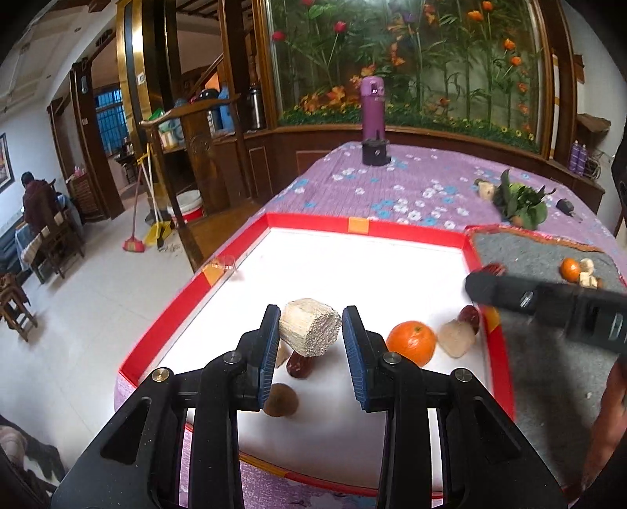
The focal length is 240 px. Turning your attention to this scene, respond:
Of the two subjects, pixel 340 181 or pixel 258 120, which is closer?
pixel 340 181

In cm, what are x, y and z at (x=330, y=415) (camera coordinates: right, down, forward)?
(1.3, 10.1, 12.8)

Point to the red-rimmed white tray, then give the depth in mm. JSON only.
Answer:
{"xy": [360, 226], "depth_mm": 288}

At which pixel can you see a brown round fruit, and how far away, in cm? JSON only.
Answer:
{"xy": [280, 399], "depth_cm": 12.9}

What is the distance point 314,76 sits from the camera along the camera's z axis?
1.157m

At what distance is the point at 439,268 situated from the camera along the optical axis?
23.7 cm

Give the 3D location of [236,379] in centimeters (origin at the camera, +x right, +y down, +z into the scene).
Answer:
(-2.4, 4.1, 7.0)

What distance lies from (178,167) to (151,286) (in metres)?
1.070

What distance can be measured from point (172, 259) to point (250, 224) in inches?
64.82

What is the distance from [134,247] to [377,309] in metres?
2.239

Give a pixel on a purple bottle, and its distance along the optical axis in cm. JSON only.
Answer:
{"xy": [374, 105], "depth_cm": 51.9}

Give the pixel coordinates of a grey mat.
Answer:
(548, 250)

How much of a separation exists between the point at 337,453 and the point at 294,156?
5.044 feet

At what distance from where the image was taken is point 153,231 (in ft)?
6.235

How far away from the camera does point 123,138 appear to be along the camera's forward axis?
10.506ft

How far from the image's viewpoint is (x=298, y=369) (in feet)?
0.468

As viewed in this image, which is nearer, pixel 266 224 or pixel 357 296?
pixel 357 296

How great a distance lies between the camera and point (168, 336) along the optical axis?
16.9 cm

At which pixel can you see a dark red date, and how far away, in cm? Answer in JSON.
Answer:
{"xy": [299, 364], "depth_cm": 14.4}

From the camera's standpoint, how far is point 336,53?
1.026 meters

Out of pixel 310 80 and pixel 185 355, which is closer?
pixel 185 355

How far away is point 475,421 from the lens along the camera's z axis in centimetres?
4.3
